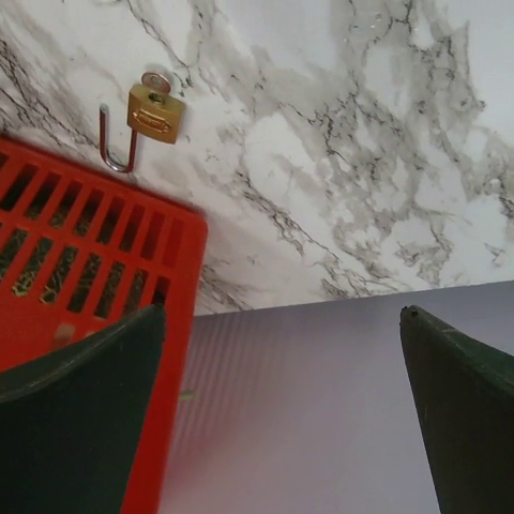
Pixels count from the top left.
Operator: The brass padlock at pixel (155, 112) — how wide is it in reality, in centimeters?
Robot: My estimate is 3.0 cm.
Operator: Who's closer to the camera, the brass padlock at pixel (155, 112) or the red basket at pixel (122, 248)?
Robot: The brass padlock sits closer.
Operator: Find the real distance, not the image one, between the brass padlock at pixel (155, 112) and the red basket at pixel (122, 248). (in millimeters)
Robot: That's roughly 96 mm.
